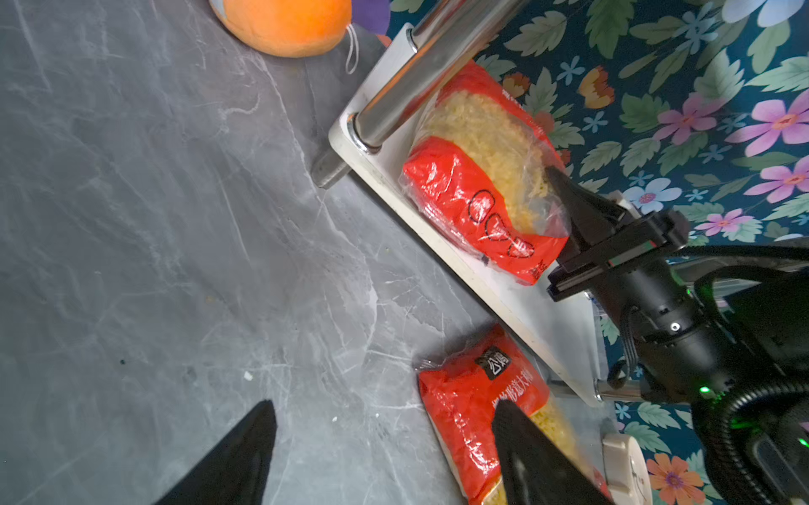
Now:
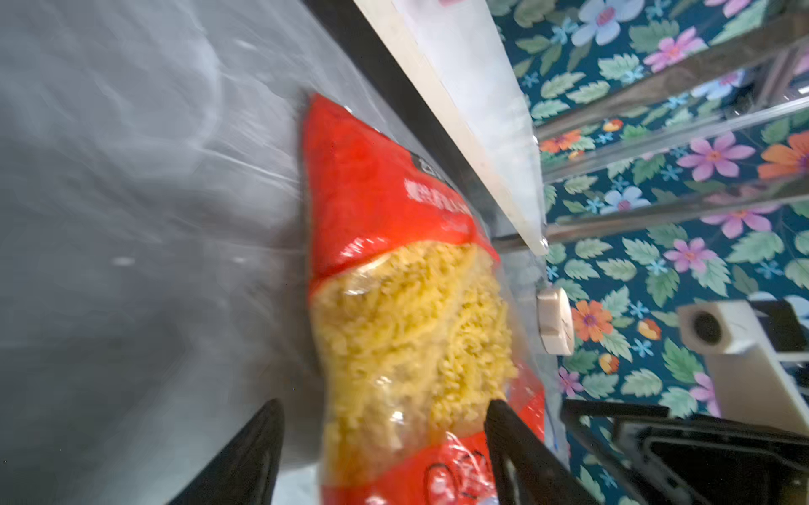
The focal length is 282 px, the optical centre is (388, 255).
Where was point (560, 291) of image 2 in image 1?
[630, 439]
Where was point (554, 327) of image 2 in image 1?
[623, 482]
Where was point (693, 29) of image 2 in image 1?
[738, 209]
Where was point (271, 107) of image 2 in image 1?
[399, 313]
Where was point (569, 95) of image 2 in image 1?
hidden
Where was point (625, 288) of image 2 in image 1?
hidden
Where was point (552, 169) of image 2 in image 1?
hidden
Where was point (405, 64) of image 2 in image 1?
[478, 290]
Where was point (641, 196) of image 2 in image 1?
hidden
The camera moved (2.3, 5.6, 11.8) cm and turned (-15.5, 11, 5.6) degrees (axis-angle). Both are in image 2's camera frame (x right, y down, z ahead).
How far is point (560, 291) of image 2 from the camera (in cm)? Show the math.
In image 1: (630, 439)
Lens distortion: small, but non-square pixels can throw off triangulation
Estimated depth ≈ 55.8 cm
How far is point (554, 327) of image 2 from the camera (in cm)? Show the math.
In image 1: (623, 482)
Lens distortion: small, but non-square pixels can throw off triangulation
Estimated depth ≈ 52.2 cm
